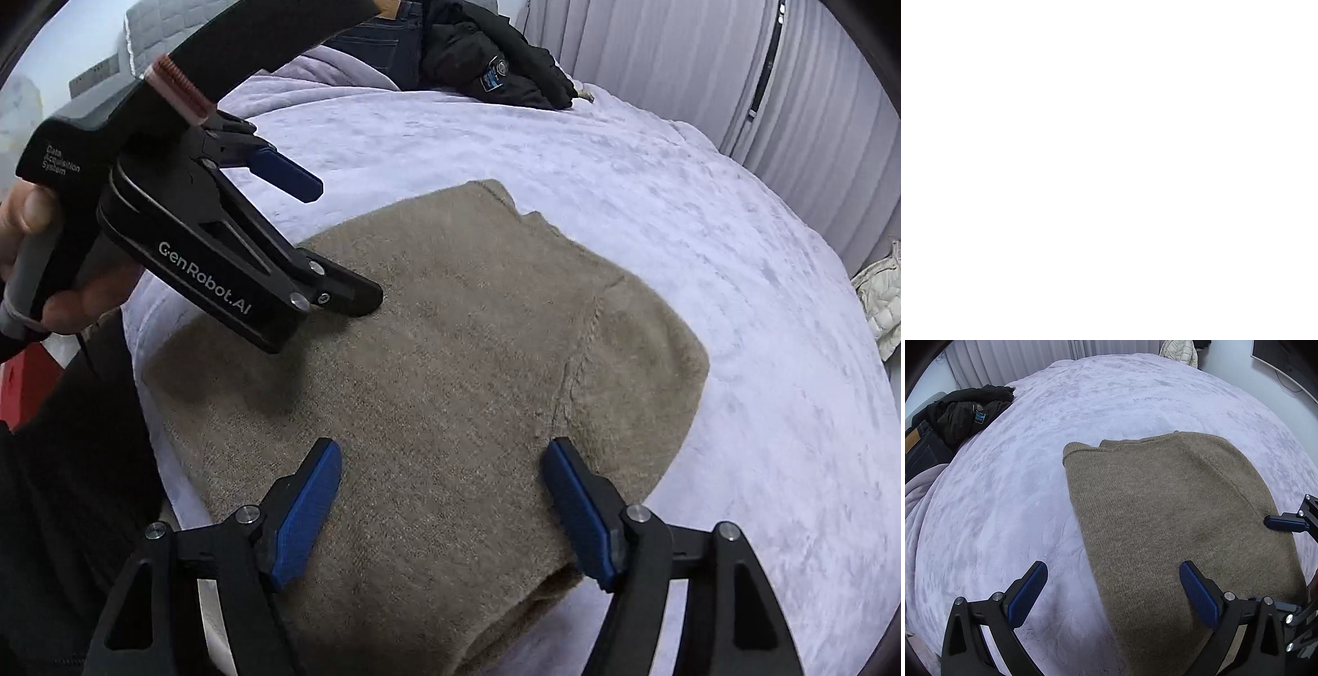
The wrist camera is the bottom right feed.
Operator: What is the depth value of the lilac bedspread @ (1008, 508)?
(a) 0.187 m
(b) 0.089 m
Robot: a
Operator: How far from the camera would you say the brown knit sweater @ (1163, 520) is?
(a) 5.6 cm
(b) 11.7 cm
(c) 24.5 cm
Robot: b
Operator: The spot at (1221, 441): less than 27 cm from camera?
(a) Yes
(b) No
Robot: a
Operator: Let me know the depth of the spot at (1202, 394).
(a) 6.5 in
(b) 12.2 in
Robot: b
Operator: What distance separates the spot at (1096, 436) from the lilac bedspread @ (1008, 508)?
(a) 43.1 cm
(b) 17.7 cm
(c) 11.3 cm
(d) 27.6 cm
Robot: b
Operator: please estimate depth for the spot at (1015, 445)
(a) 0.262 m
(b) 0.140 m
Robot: a
